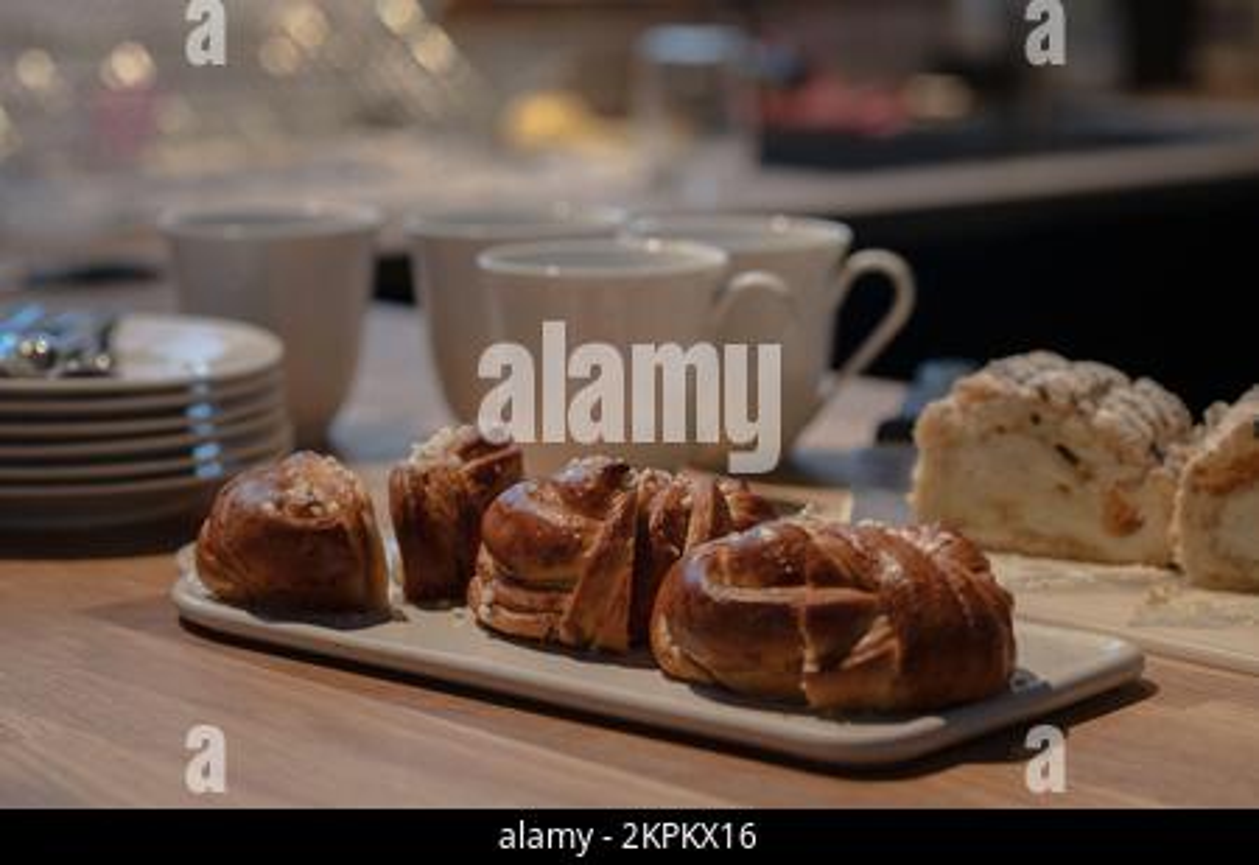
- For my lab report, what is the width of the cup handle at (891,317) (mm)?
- 32 mm
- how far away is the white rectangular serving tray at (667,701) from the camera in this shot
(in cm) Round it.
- 100 cm
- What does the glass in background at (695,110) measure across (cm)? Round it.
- 9 cm
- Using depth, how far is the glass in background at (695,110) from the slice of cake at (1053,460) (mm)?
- 1221 mm
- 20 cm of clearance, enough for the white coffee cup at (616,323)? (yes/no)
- Yes
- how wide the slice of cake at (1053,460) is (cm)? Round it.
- 9 cm
